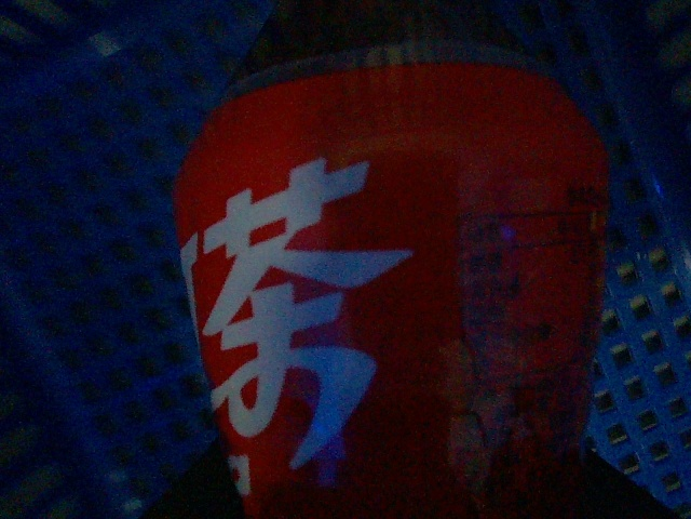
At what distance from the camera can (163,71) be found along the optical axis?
0.483ft

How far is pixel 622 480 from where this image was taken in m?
0.065

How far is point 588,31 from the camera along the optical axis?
0.144 m

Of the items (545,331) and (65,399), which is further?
(65,399)

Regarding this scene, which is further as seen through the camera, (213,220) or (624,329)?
(624,329)

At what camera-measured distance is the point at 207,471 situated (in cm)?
6.3

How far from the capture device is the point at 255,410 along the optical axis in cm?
6.2

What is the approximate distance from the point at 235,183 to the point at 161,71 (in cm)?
11.3

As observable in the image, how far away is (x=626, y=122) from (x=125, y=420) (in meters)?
0.217

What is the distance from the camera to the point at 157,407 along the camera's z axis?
16.8 centimetres

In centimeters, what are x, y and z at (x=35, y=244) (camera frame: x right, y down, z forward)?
(-11.5, -0.7, 15.7)

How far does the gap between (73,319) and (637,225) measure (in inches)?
8.53

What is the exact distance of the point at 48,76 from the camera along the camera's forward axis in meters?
0.147

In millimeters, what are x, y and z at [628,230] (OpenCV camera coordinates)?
(107, -13, 161)

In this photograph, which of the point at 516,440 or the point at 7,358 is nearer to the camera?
the point at 516,440

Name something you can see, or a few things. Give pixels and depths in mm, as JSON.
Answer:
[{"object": "drink", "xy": [400, 270], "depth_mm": 56}, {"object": "blue crate", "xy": [86, 270], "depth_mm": 159}]

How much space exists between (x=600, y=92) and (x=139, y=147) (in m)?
0.163

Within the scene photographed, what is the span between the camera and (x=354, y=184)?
2.17 inches
